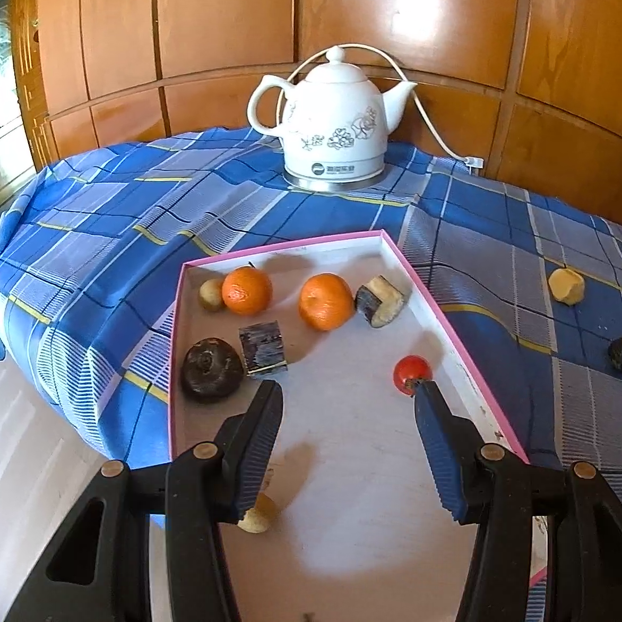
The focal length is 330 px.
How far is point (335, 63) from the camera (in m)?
0.349
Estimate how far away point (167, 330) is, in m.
0.245
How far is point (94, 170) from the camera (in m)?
0.530
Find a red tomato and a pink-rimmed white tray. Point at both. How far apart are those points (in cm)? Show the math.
Red tomato: pixel (412, 370), depth ≈ 20.1 cm
Pink-rimmed white tray: pixel (350, 409), depth ≈ 20.3 cm
Gap across the image ≈ 4.8 cm
Depth gap = 20.3 - 20.1 = 0.2 cm
Distance = sqrt(gap across the image^2 + depth gap^2) = sqrt(4.8^2 + 0.2^2) = 4.8 cm
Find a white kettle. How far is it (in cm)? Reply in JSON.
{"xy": [334, 123], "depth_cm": 36.2}
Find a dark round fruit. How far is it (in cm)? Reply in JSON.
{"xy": [212, 370], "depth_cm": 19.2}
